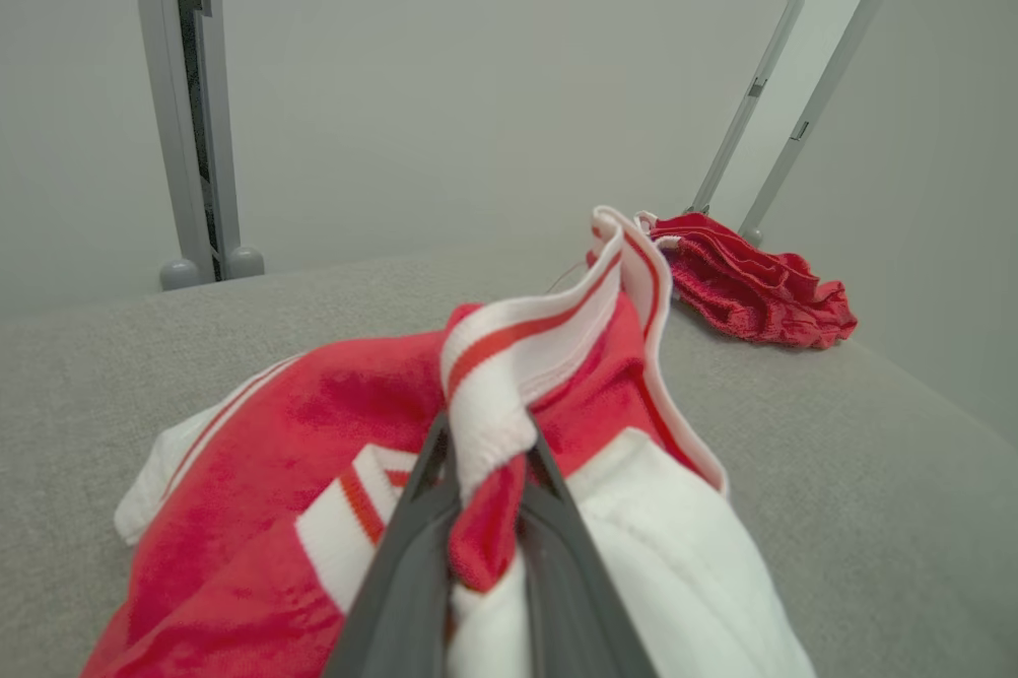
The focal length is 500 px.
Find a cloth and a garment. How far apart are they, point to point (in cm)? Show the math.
Cloth: at (755, 292), depth ≈ 34.8 cm
Garment: at (236, 493), depth ≈ 11.5 cm
Difference in the image plane ≈ 25.4 cm
Depth difference = 34.8 - 11.5 = 23.3 cm
Distance = sqrt(difference in the image plane^2 + depth difference^2) = sqrt(25.4^2 + 23.3^2) = 34.5 cm
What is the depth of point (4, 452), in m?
0.174
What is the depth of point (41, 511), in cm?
15.9
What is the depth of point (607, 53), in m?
0.734
